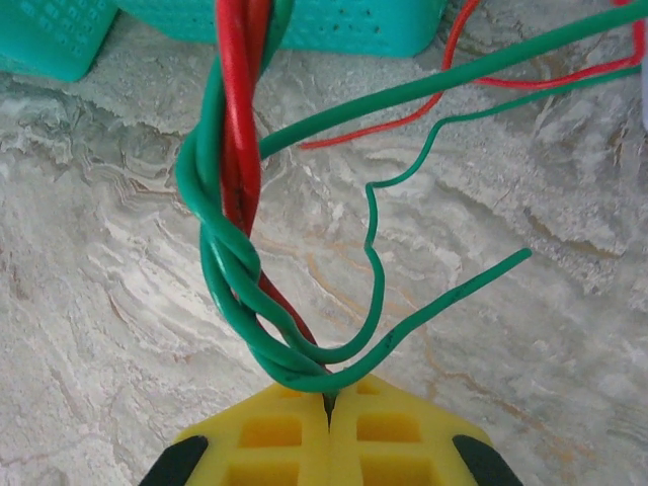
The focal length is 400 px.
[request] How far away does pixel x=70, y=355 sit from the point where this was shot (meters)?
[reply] It's 0.243 meters away.
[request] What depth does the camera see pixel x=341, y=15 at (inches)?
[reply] It's roughly 7.1 inches from the lens.
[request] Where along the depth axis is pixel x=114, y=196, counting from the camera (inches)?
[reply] Pixel x=114, y=196 sits about 10.5 inches away.
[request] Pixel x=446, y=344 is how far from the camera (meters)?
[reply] It's roughly 0.170 meters from the lens.
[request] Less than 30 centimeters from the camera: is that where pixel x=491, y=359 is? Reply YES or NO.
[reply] YES
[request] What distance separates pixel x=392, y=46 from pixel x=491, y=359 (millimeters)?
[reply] Straight line: 157 millimeters.
